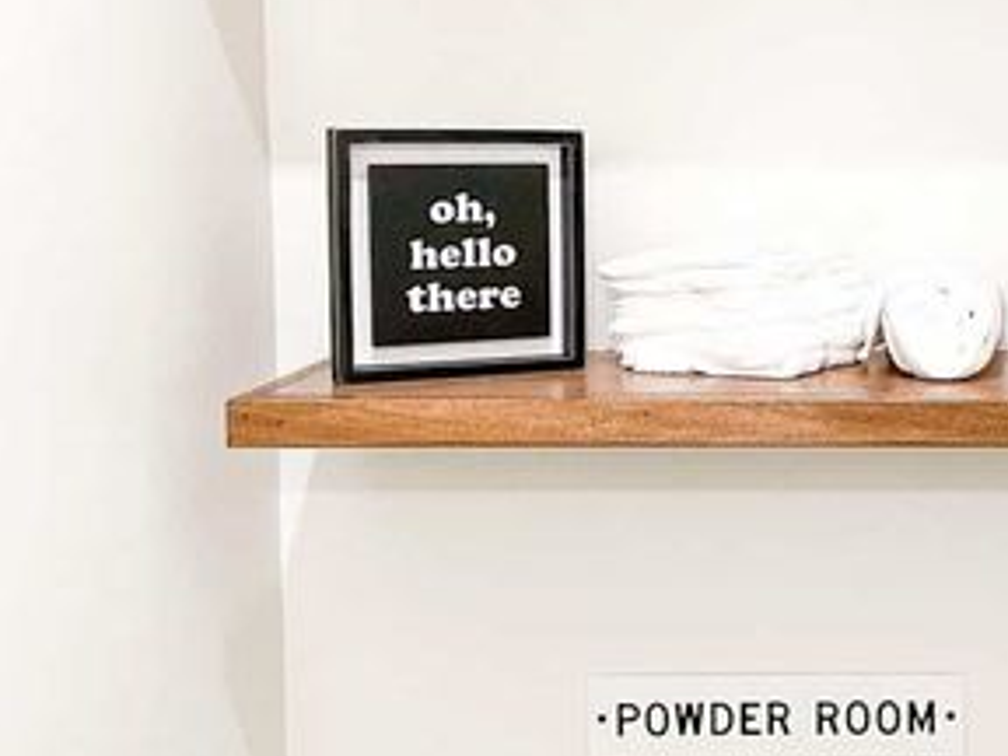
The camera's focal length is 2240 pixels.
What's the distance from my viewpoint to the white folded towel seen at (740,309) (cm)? roughly 173.3 cm
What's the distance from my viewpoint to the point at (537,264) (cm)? roughly 175.7 cm
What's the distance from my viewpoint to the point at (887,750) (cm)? roughly 191.3 cm
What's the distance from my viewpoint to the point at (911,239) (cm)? roughly 189.1 cm
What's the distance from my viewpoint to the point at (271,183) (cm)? roughly 189.7 cm
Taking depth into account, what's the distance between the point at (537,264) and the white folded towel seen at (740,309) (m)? roughly 0.165 m
